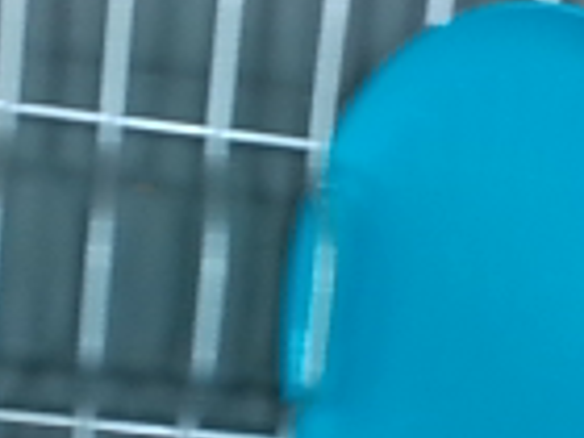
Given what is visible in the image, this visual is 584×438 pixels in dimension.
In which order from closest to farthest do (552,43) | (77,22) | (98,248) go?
(552,43)
(98,248)
(77,22)

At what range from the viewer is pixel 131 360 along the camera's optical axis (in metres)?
0.393

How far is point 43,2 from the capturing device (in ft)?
1.251

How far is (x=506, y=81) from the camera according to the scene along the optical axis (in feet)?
1.064

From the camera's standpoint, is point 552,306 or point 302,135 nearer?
point 552,306

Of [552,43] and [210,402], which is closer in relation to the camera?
[552,43]

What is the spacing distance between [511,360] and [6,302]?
0.155 m

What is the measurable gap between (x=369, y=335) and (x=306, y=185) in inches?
2.13

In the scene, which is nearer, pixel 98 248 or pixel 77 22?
pixel 98 248

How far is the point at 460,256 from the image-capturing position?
34.4cm

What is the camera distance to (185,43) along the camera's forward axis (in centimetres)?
38.8

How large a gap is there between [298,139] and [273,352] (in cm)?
6.8

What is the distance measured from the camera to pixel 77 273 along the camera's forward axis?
39.0 cm

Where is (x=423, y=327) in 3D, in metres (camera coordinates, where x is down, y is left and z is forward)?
(0.030, -0.036, 0.356)

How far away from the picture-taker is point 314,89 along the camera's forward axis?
1.293 feet

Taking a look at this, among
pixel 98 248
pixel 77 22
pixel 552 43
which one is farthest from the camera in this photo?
pixel 77 22

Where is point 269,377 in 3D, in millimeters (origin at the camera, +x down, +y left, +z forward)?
(50, 7, 400)

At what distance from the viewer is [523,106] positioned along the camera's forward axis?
32.1cm

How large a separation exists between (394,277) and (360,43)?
0.077 meters

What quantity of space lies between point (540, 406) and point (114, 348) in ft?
0.450

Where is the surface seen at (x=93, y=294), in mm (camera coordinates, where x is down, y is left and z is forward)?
(20, 53, 340)

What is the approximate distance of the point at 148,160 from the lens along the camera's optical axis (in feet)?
1.275

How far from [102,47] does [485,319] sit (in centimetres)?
14.2
